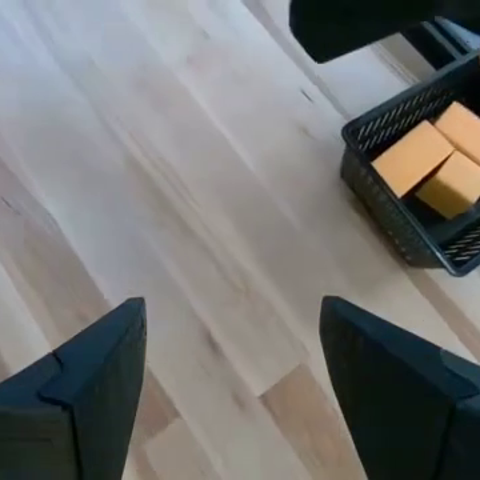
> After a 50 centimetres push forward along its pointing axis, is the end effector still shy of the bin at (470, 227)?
no
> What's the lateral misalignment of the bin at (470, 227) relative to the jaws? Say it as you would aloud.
eighteen centimetres right
